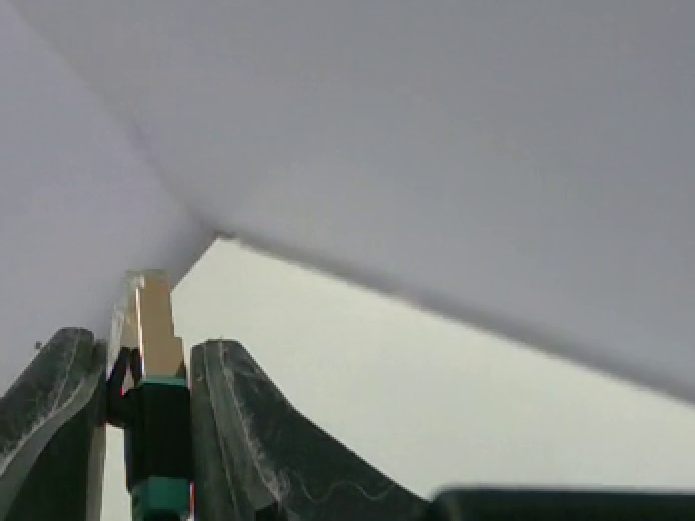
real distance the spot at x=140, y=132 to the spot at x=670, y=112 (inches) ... 24
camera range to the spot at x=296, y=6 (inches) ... 21
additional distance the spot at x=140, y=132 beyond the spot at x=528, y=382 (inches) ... 8
